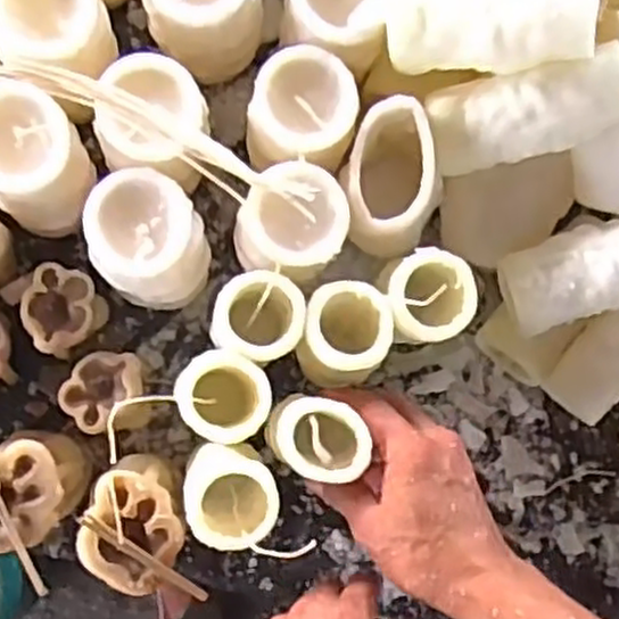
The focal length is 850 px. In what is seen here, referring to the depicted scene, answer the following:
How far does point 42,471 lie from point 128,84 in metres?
0.223

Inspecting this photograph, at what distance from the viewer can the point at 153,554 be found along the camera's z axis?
48.6cm

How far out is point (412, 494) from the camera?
1.496 ft

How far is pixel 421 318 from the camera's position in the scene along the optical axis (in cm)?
48.6

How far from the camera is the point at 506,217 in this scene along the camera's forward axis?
55.3cm

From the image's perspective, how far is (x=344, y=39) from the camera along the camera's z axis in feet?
1.633

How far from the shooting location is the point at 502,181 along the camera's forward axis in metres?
0.535

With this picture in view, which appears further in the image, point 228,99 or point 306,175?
point 228,99

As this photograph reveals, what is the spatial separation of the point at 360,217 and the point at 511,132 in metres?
0.099

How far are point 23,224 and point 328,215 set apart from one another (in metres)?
0.189

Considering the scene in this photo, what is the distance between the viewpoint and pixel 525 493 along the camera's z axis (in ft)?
1.886

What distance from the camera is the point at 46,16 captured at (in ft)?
1.601

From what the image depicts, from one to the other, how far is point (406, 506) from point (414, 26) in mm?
265

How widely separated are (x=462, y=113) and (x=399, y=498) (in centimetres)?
22.4

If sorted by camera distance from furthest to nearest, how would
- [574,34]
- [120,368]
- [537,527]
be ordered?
[537,527]
[120,368]
[574,34]

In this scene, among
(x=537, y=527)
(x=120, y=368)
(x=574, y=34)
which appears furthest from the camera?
(x=537, y=527)

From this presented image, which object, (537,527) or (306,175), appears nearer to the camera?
(306,175)

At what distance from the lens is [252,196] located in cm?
48.3

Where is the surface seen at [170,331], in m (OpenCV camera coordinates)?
(-0.094, 0.016, 0.575)

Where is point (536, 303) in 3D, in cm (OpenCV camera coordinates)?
(13.9, -0.3, 51.8)

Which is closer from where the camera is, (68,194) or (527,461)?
(68,194)

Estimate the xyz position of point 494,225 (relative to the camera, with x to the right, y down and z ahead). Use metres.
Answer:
(0.121, -0.054, 0.558)

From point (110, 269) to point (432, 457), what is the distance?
0.688 feet
